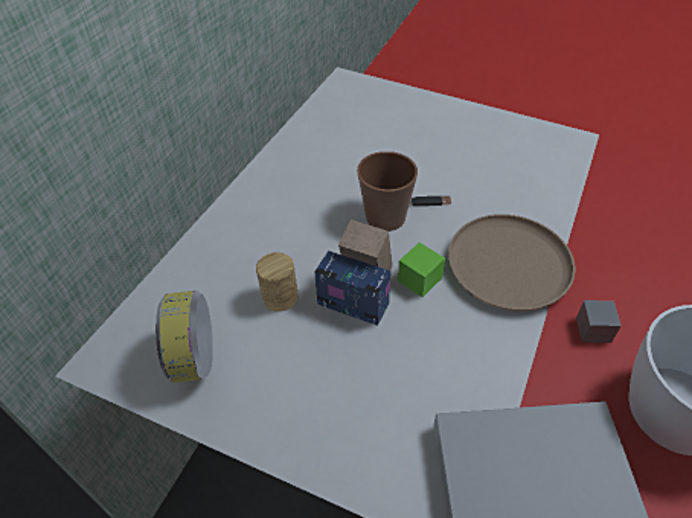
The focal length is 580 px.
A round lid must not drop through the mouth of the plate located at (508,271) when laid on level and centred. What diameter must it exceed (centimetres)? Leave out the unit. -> 14.0
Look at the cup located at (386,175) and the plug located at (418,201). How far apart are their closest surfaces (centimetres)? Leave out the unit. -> 1.4
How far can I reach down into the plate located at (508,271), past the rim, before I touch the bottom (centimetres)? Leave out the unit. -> 1.1
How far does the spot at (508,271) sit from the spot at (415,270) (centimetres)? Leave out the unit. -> 11.8
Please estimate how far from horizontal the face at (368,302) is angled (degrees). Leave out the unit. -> 90
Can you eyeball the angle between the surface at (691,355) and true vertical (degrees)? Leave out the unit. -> 12
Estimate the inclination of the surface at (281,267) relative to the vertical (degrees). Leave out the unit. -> 89
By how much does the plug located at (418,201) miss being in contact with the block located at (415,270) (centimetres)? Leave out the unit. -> 9.3
